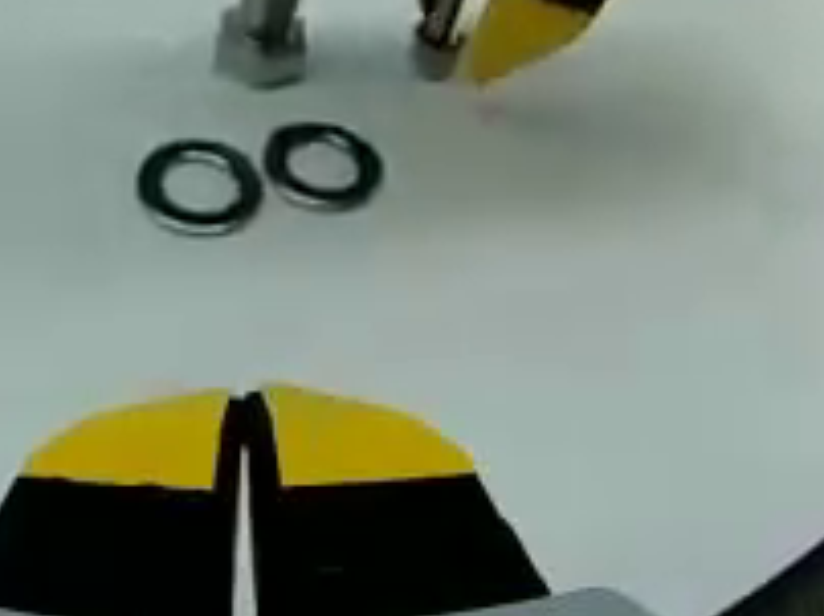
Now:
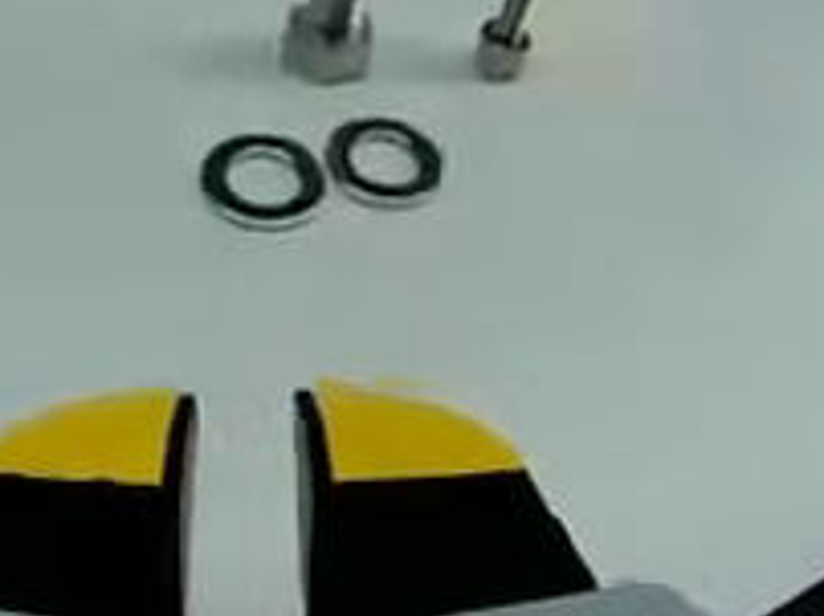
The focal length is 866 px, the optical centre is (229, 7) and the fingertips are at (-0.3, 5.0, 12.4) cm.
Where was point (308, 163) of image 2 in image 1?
[244, 168]
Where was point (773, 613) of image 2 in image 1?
out of view
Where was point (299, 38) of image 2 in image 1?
[232, 42]
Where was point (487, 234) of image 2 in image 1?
[427, 240]
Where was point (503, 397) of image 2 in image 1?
[445, 403]
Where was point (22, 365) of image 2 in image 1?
out of view
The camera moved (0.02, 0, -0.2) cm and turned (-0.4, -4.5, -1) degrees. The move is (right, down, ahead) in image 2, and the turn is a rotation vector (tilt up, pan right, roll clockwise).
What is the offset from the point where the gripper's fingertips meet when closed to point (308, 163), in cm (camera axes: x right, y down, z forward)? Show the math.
Match in image 1: (244, 168)
Lens distortion: small
With the camera's turn undone = (244, 168) rotated by (0.4, 4.5, 1) degrees = (309, 163)
Disparity in x = 309 - 308 = 1 px, too small to triangulate
Depth by eye ≈ 25.2 cm
Right of the camera = (x - centre x) · depth / focal length = (308 - 229) · 25.2 / 866 = 2.3 cm
Down from the camera = (y - centre y) · depth / focal length = (163 - 7) · 25.2 / 866 = 4.5 cm
From the fingertips = (right, down, depth) - fingertips = (2.3, 4.5, 25.2) - (-0.3, 5.0, 12.4) = (2.6, -0.5, 12.8) cm
If I closed now, would that point be between the fingertips? no
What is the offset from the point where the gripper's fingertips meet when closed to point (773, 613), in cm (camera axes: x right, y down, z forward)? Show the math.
Match in image 1: out of view, so can't triangulate
Depth by eye ≈ 13.7 cm
Right of the camera ≈ 13.0 cm
Down from the camera ≈ 14.5 cm
From the fingertips = (right, down, depth) - fingertips = (13.0, 14.5, 13.7) - (-0.3, 5.0, 12.4) = (13.3, 9.5, 1.3) cm
If I closed now, would that point be between the fingertips? no
